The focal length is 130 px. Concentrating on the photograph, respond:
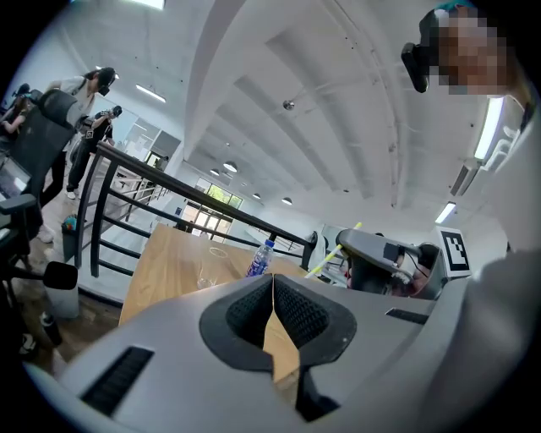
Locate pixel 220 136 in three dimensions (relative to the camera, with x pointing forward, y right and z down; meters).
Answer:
(5.013, -2.307, -3.513)

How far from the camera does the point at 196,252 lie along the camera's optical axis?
0.59 m

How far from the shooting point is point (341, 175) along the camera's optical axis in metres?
4.67

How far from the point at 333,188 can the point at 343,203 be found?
2.997ft

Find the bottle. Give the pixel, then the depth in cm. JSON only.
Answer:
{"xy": [260, 258], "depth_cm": 50.9}

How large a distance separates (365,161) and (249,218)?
13.675ft

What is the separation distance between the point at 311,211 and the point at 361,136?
4.74 m

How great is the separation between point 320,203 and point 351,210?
5.455 ft

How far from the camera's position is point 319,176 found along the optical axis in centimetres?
542.3

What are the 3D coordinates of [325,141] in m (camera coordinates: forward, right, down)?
(3.493, 1.670, -2.268)

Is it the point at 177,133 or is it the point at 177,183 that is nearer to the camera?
the point at 177,183

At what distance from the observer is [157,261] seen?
0.35 m

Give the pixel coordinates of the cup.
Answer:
(205, 272)

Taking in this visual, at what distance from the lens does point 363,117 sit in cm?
206.0

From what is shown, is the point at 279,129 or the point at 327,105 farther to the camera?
the point at 279,129

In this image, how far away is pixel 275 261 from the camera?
3.572 feet

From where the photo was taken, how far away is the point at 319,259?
1389 millimetres

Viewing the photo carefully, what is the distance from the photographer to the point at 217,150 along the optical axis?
6.26 m

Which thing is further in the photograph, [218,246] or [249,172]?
[249,172]
